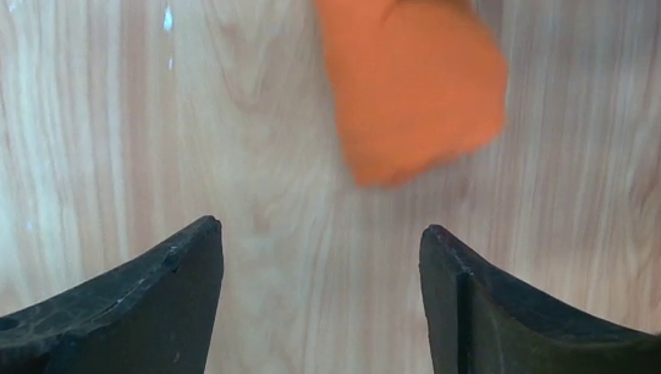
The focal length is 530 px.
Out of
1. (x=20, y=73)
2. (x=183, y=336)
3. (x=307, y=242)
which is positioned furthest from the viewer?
(x=307, y=242)

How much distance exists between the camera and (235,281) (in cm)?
21.8

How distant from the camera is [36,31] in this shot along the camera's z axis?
0.181 m

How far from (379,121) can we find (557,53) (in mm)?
114

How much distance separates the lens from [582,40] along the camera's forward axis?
0.231 m

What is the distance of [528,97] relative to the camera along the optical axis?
230mm

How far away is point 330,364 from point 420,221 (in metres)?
0.076

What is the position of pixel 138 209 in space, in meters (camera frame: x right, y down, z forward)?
(-0.073, 0.009, 0.203)

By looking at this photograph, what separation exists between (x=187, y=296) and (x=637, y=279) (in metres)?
0.244

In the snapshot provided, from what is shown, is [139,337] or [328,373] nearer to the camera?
[139,337]

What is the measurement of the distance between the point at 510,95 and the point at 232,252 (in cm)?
13.7

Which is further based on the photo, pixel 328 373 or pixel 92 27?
pixel 328 373

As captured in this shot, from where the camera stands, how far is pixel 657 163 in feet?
0.836

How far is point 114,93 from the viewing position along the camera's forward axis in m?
0.192

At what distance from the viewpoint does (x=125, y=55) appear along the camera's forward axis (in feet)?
0.622

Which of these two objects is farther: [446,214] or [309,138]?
[446,214]

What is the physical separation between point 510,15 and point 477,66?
0.235ft

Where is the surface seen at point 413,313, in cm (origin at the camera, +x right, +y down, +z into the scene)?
(3.8, 5.8, 24.1)

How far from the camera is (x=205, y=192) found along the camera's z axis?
207mm

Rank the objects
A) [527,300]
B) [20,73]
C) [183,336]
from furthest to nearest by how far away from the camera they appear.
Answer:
[20,73] → [183,336] → [527,300]

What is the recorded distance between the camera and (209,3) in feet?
0.630

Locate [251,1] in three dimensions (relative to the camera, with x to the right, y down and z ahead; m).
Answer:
(-0.030, -0.070, 0.195)

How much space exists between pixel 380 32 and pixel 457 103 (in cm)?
3.3
